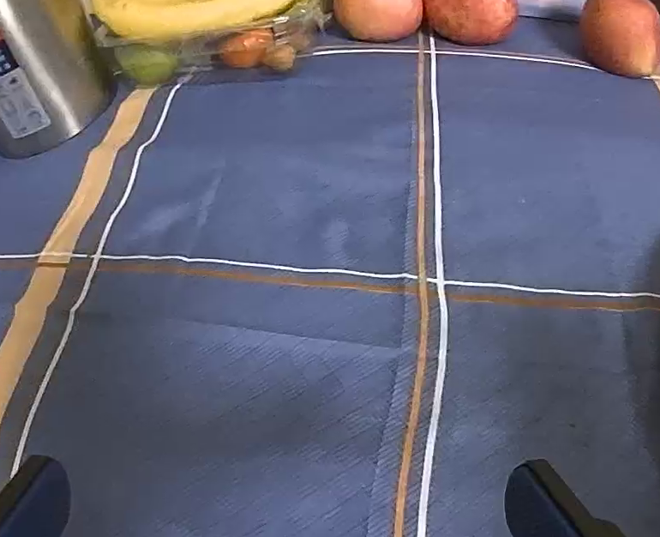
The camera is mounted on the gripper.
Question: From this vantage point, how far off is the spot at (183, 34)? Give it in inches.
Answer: 14.1 in

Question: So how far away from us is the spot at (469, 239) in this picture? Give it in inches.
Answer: 11.0 in

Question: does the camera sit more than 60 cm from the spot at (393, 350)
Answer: no

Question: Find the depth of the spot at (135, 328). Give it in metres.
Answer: 0.262 m

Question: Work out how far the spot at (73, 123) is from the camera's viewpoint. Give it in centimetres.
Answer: 37.4 cm

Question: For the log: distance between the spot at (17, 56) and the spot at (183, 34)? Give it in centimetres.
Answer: 12.6 cm

